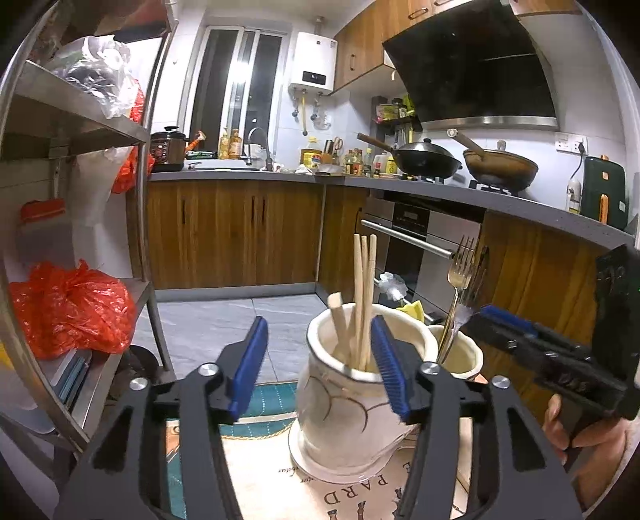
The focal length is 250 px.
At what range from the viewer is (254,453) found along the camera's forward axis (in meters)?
0.179

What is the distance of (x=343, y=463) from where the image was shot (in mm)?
145

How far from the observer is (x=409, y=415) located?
0.206ft

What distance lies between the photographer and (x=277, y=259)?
4.975 feet

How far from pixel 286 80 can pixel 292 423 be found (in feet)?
7.273

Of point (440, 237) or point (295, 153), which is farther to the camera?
point (295, 153)

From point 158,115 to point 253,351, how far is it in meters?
1.937

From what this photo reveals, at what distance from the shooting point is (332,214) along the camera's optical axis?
4.590 feet

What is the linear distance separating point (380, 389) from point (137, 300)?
612 mm

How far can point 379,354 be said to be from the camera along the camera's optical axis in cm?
10.4

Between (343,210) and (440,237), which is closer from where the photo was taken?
(440,237)

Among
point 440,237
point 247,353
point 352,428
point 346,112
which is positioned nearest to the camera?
point 247,353

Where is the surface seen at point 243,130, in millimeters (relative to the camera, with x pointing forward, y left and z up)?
(1773, 610, 1094)

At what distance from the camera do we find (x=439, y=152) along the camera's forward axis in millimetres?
931

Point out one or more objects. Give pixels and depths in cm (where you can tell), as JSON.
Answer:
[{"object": "steel shelf rack", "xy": [140, 224], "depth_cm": 55.3}, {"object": "printed mat", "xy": [352, 496]}, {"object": "red bag", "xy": [68, 308]}, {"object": "thicker wooden stick", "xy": [339, 324]}, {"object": "white ceramic jar", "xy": [344, 408], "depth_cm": 12.3}, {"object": "oven", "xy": [412, 244]}]

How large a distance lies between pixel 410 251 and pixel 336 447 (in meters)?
0.778

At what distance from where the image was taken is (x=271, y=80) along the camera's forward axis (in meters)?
1.697

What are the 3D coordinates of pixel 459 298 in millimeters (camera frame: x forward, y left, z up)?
(224, -149, -37)
